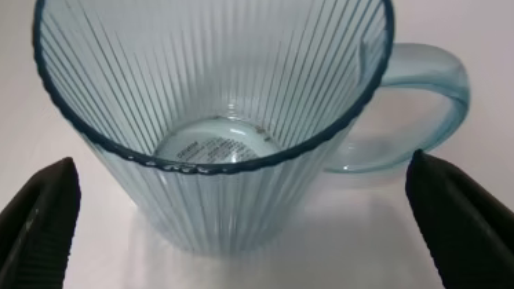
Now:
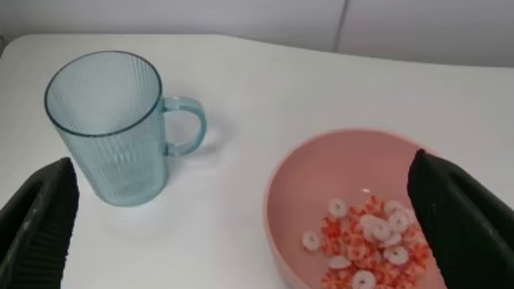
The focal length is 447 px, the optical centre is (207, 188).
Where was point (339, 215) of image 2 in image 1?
out of view
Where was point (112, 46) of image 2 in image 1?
out of view
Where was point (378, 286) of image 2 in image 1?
out of view
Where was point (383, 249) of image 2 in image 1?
out of view
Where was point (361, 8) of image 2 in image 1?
out of view
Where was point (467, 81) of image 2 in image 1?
out of view
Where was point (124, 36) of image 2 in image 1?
out of view
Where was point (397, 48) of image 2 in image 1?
out of view
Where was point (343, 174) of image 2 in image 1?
out of view
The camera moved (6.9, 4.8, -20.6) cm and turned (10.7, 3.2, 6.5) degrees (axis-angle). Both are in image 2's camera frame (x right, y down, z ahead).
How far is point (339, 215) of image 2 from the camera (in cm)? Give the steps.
Same point in image 1: out of view, so can't triangulate
Depth by eye ≈ 37.0 cm
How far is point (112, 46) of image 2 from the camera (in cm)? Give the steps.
Same point in image 1: out of view, so can't triangulate
Depth by eye ≈ 51.2 cm
